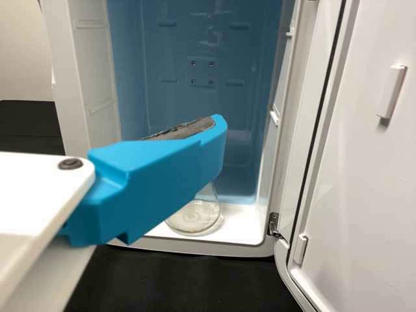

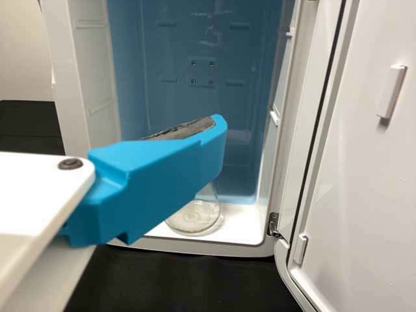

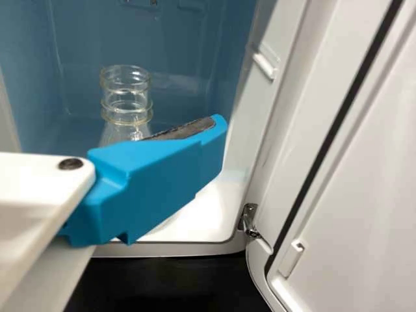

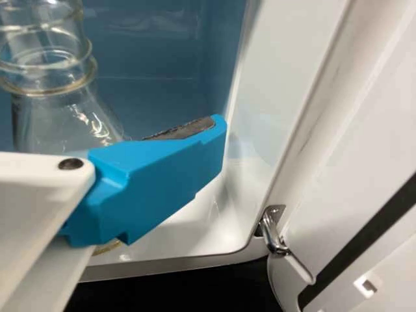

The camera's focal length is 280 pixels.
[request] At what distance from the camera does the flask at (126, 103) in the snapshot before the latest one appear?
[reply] around 20.9 cm
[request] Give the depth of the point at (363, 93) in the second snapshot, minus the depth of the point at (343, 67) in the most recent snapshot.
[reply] 11.3 cm
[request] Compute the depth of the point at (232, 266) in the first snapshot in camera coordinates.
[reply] around 36.4 cm
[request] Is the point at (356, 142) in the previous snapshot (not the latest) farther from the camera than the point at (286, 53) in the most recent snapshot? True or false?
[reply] true
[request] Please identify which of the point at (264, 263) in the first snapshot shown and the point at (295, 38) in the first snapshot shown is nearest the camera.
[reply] the point at (295, 38) in the first snapshot shown
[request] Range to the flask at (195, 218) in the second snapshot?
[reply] around 38.5 cm
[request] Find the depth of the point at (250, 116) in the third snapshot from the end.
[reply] around 49.4 cm
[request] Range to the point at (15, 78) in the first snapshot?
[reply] around 98.6 cm
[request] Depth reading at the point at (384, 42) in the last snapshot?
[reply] around 8.2 cm
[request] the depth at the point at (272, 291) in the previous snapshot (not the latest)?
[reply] around 23.6 cm
